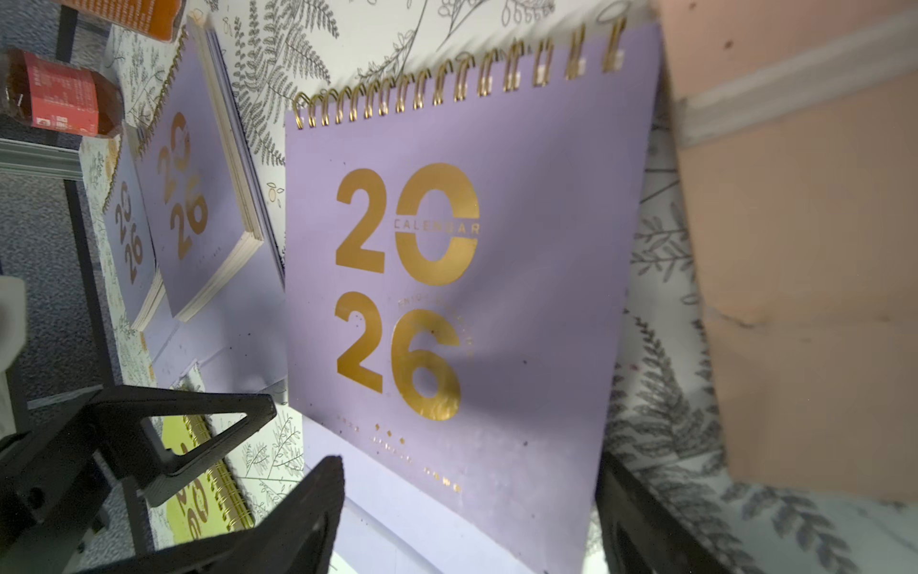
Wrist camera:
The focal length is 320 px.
For the TCP to reach the cover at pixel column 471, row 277, what translation is needed in the TCP frame (inches)? -> Right by 0.1 inches / up by 1.7 inches / forward by 1.4 inches.
